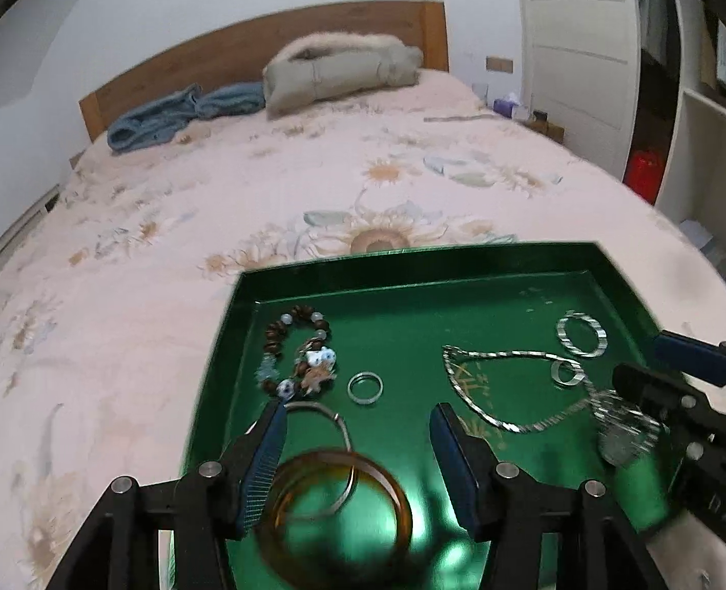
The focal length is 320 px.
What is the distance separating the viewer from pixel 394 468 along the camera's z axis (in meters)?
0.142

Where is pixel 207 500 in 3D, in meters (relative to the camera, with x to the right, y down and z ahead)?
(-0.036, 0.047, 0.056)

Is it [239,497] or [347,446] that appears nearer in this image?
[239,497]

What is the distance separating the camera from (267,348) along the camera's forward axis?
0.201 m

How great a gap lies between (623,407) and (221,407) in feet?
0.804

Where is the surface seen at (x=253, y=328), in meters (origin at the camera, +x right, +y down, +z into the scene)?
(-0.080, 0.024, 0.222)

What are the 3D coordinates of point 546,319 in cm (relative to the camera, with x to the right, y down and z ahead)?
(13.3, 1.5, 20.1)

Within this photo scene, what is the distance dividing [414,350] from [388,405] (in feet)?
0.139

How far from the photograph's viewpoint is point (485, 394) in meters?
0.166

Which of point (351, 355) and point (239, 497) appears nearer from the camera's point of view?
point (239, 497)

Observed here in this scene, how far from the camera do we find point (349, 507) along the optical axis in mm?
128

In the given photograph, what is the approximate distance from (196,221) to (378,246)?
268mm

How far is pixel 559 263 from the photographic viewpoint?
8.94 inches

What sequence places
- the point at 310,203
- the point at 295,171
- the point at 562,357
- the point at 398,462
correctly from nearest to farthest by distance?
1. the point at 398,462
2. the point at 562,357
3. the point at 310,203
4. the point at 295,171

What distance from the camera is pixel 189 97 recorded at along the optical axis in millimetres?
892

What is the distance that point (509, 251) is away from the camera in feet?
0.731

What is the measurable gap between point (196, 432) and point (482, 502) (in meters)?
0.140

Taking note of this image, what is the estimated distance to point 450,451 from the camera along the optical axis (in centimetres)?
8.7

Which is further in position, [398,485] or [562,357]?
[562,357]

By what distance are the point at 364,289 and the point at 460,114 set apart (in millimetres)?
754

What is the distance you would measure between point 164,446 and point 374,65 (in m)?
1.077

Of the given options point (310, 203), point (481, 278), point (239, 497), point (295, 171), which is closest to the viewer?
point (239, 497)

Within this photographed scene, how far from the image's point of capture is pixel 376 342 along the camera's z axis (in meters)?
0.203
